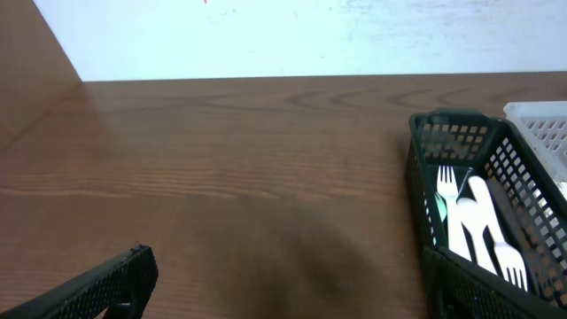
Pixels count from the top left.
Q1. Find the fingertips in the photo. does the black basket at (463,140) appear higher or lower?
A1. Higher.

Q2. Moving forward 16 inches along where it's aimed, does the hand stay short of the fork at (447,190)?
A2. No.

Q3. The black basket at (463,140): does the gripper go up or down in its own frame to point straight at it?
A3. Down.

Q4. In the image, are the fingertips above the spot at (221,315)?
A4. Yes.

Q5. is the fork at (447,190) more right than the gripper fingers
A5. Yes.

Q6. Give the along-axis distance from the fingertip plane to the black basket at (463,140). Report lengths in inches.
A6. Approximately 11.7 inches.

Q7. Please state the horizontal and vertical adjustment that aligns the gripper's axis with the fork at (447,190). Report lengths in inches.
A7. 8.5 inches right / 5.2 inches down.

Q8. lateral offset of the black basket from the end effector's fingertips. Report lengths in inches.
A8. 9.7 inches right.

